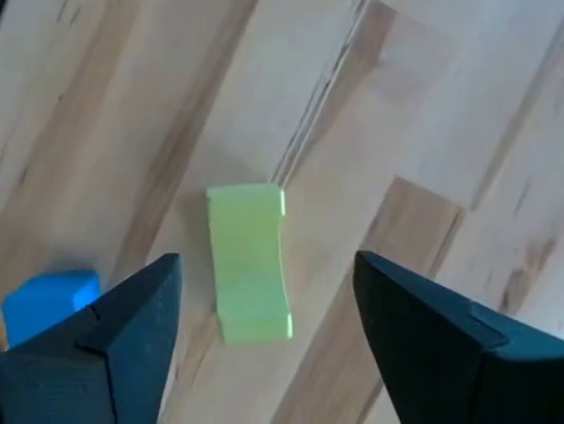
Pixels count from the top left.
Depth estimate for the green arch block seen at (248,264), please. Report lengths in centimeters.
16.4 centimeters
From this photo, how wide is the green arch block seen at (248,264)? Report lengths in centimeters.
2.7 centimeters
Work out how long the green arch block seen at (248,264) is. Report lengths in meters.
0.064 meters
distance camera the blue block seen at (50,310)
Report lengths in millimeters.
156 millimeters
